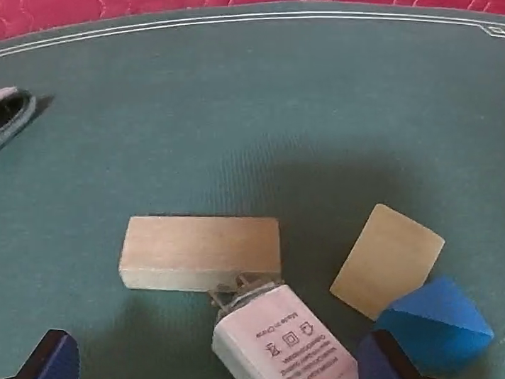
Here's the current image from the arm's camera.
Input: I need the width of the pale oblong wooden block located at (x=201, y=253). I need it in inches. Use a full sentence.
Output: The real-world width of the pale oblong wooden block located at (x=201, y=253) is close to 1.2 inches.
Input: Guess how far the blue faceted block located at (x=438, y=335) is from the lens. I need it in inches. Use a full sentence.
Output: Seen from the camera, the blue faceted block located at (x=438, y=335) lies at a depth of 4.8 inches.
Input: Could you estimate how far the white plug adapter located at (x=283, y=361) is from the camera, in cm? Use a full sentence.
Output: Along the camera's viewing axis, the white plug adapter located at (x=283, y=361) is 12.2 centimeters out.
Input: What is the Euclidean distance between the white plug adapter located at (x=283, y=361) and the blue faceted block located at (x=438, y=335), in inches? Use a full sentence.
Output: The white plug adapter located at (x=283, y=361) and the blue faceted block located at (x=438, y=335) sit about 2.0 inches from each other.
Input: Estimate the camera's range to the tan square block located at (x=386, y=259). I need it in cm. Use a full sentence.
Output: The tan square block located at (x=386, y=259) appears at a camera distance of 14.8 centimeters.
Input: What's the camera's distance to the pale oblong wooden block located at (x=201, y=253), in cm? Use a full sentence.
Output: Along the camera's viewing axis, the pale oblong wooden block located at (x=201, y=253) is 16.1 centimeters out.
